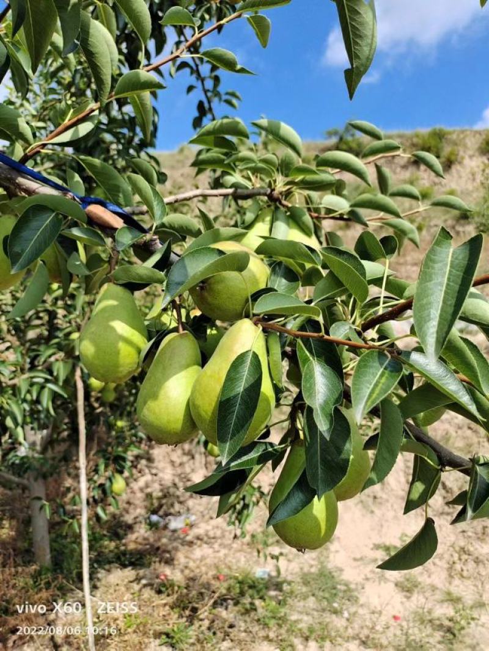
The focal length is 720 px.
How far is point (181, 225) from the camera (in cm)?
78.8
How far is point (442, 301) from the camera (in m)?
0.511
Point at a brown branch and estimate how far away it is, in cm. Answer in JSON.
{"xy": [112, 96], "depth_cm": 78.2}
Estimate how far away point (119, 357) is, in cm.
71.1
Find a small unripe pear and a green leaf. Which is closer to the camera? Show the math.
Small unripe pear: at (217, 376), depth ≈ 62.0 cm
Green leaf: at (442, 288), depth ≈ 51.3 cm
Compare the depths: 51.3 < 62.0
Answer: green leaf
